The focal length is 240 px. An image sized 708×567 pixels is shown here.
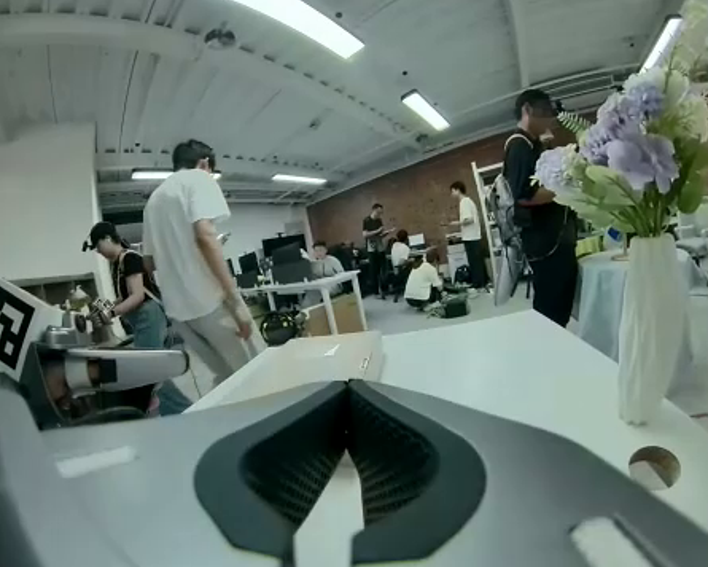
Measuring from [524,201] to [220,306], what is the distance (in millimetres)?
1459

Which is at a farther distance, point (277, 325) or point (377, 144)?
point (377, 144)

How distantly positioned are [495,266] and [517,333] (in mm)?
3452

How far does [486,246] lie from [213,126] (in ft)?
13.91

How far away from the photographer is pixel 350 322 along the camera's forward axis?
2.72 meters

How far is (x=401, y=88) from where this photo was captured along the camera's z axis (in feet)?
8.04

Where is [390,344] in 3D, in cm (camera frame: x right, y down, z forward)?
(9.6, 16.1, 62.0)

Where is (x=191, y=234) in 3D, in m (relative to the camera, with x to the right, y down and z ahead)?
(-0.627, -0.181, 0.810)

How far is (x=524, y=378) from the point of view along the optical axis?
0.34 m

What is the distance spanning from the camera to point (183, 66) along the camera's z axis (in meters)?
1.33

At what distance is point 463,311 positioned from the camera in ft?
8.57

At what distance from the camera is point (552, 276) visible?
1030 millimetres

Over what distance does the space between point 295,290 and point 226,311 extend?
1759 millimetres

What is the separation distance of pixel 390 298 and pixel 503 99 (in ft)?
11.84

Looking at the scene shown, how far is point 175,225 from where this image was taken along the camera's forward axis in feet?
2.58

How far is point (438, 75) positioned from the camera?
7.274 ft

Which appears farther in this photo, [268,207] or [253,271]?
[268,207]

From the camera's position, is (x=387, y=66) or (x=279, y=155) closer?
(x=387, y=66)

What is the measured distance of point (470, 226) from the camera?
329.5 cm

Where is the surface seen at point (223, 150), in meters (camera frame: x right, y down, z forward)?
(-1.965, -1.979, 3.030)

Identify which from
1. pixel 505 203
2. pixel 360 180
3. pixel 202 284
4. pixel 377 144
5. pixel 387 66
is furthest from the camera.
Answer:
pixel 360 180

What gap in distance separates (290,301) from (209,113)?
2822 mm

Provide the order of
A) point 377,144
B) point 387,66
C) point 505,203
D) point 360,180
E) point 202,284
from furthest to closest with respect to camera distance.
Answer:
point 360,180 → point 377,144 → point 387,66 → point 505,203 → point 202,284
